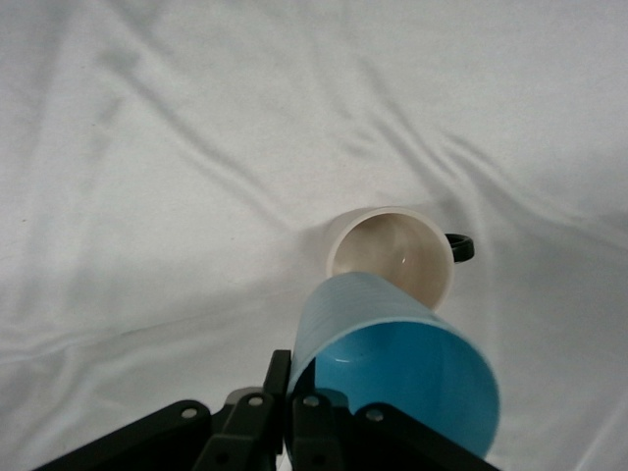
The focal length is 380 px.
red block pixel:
red block not found
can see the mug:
yes
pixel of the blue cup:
(393, 363)
